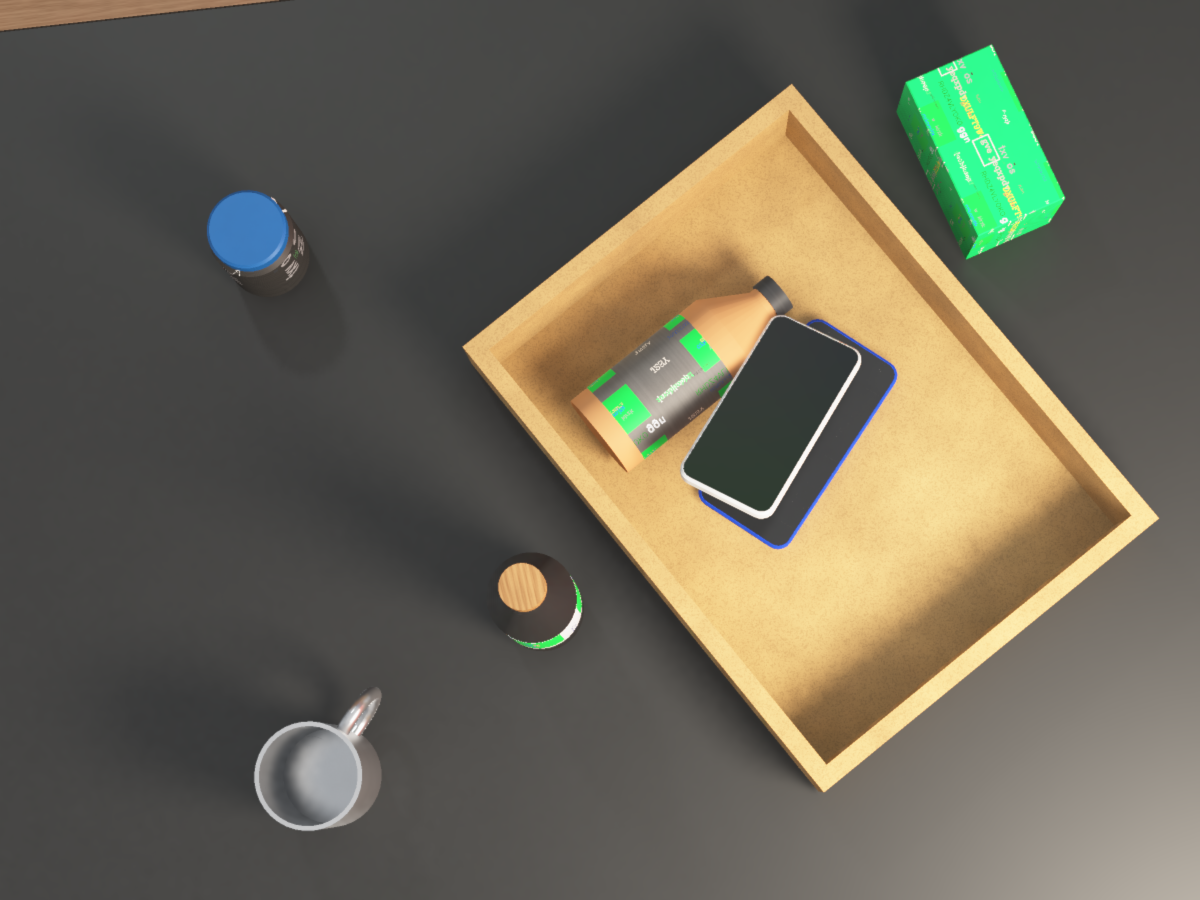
Can you tell if the box @ (979, 151) is more than 80 centimetres away from the camera? Write 1 for yes and 0 for no.
1
Please tell me the depth of the jar @ (258, 243) as seen from the camera. Reply in plain English.
The jar @ (258, 243) appears at a camera distance of 177 centimetres.
I'd like the distance from the camera to the mug @ (321, 770). Reply in plain English.
The mug @ (321, 770) has a depth from the camera of 182 centimetres.
